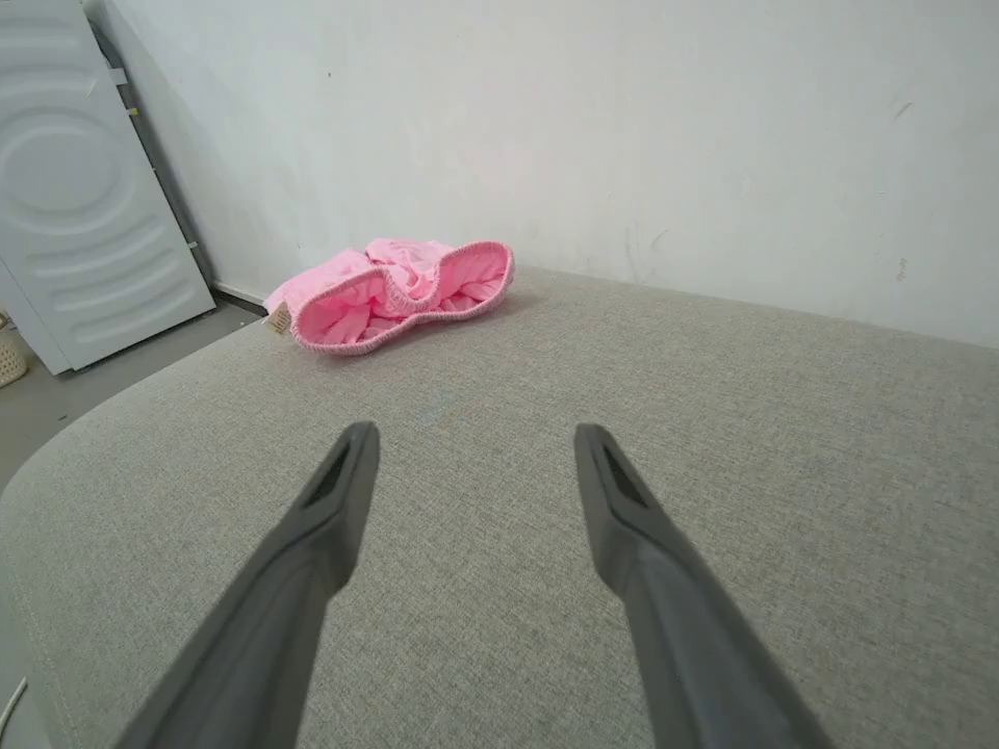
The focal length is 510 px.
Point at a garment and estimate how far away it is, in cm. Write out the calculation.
Location: (368, 292)
Endpoints: (292, 322), (509, 249)
Size in the image = sqrt((509 - 292)**2 + (322 - 249)**2) = 229 px
Real size ~ 18.2 cm
Distance = focal length * real size / size in the image = 510 * 18.2 / 229 = 40.5 cm
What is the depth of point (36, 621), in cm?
27.3
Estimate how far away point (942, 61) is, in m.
0.352
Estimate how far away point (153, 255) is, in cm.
155.9
